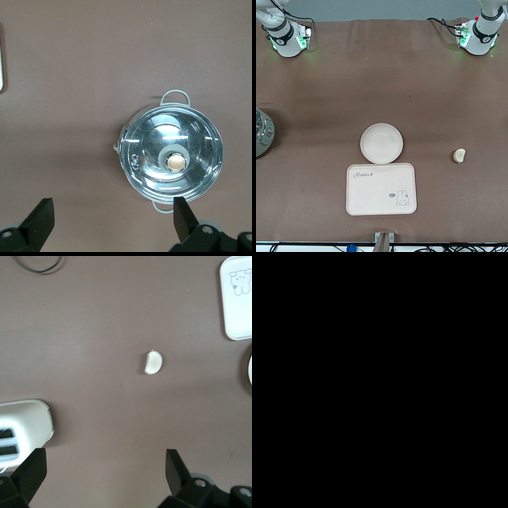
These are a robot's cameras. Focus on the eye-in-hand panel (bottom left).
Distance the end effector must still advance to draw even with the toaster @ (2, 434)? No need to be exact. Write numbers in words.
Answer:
Thirty-two centimetres.
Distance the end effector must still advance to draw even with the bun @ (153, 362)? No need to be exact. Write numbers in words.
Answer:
Forty-one centimetres.
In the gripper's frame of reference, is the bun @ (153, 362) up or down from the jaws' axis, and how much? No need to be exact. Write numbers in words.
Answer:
Nine centimetres up.
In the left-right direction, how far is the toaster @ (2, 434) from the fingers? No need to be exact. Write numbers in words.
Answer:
Twenty-seven centimetres left.
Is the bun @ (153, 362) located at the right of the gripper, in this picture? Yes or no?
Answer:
Yes.
